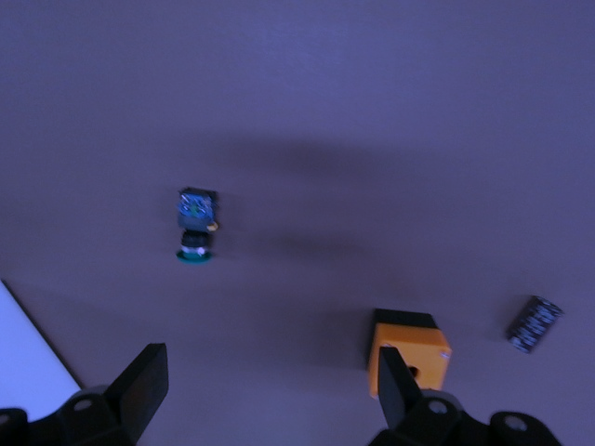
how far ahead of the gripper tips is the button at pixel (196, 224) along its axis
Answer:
Measured along the approach axis, the fingertips are short of the button at pixel (196, 224) by 21.7 centimetres.
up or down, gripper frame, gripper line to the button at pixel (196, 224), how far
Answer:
The end-effector-frame vertical offset from the gripper line to the button at pixel (196, 224) comes out to 3.5 centimetres up.
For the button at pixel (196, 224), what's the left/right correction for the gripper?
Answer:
To be in line with the button at pixel (196, 224), the fingertips should slide 9.5 centimetres left.
